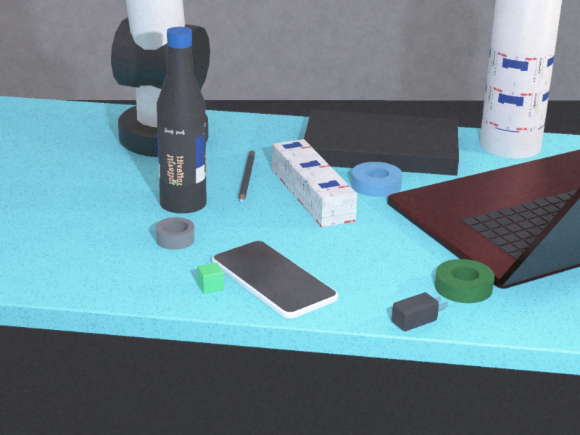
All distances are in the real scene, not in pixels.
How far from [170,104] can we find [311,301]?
31.1 cm

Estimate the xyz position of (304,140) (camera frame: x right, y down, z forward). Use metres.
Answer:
(0.020, -0.105, 1.544)

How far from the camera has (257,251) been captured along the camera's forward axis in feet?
4.391

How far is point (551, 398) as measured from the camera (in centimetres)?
267.6

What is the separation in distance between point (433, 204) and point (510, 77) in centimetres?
23.6

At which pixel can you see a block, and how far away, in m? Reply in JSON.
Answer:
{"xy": [210, 278], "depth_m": 1.260}

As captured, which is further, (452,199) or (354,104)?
(354,104)

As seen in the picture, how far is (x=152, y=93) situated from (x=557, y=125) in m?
2.818

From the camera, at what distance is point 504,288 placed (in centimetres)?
129.0

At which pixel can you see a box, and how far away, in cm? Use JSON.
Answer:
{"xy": [385, 141], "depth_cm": 158.4}

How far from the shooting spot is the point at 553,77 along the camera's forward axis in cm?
429.1

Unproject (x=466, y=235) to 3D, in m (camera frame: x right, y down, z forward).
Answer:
(0.214, 0.022, 1.376)

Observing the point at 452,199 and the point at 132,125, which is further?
the point at 132,125

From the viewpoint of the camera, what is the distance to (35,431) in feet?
8.273

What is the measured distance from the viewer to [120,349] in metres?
2.811

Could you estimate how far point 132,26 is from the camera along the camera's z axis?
1523mm

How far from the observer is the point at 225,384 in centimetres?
269.2

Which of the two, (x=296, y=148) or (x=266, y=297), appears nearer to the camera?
(x=266, y=297)

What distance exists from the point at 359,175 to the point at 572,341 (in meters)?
0.409
